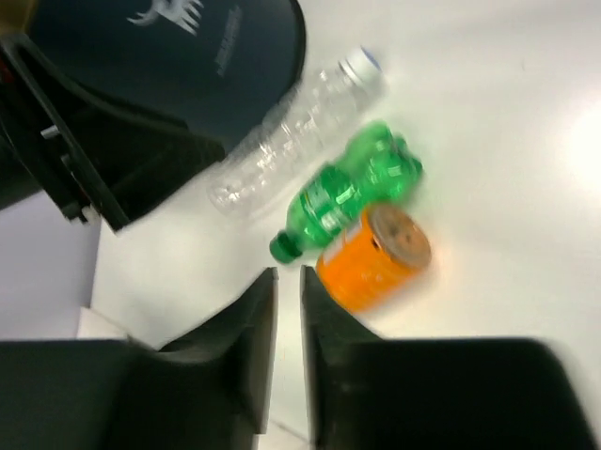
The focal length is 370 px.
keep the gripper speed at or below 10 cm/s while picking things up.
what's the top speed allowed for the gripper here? 10 cm/s
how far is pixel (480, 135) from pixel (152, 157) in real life Around 0.238 metres
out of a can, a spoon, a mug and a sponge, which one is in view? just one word can
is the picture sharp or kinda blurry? it's a bit blurry and low-res.
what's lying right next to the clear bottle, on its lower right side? a green bottle is lying right next to it.
